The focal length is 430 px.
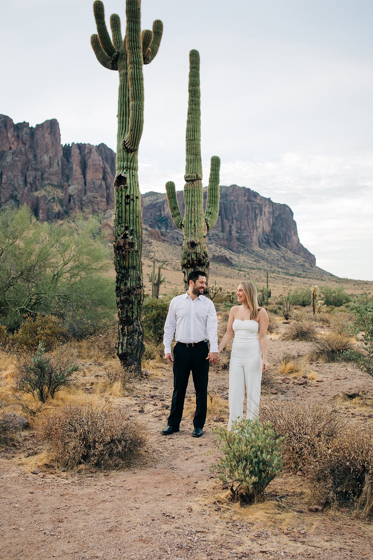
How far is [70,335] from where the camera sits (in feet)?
42.1

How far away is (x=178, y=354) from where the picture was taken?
5647mm

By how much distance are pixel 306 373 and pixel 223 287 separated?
42.3m

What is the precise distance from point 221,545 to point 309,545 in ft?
1.91

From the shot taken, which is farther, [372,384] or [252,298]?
[372,384]

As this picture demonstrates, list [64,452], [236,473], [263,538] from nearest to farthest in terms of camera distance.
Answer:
[263,538]
[236,473]
[64,452]

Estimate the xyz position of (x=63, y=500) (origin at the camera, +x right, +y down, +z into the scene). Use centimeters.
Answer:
(-104, 187, 363)

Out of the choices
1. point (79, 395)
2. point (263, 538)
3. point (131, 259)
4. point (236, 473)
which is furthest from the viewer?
point (131, 259)

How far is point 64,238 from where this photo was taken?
1517 centimetres

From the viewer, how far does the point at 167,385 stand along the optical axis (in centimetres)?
902

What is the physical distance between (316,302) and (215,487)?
24101 mm

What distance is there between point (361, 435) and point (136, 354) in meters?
6.08

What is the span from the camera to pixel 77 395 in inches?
292

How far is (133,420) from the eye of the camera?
16.9ft

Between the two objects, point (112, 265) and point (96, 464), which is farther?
point (112, 265)

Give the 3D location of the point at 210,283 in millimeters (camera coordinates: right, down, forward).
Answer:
(3019, 418, 55074)

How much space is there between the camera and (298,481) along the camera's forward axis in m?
3.99

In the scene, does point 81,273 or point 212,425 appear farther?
point 81,273

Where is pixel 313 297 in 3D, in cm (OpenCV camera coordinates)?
(745, 103, 2503)

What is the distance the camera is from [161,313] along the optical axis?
12955 millimetres

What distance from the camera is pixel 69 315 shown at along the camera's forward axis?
13.2 metres

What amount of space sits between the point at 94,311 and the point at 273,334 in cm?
738

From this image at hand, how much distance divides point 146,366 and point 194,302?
5214mm
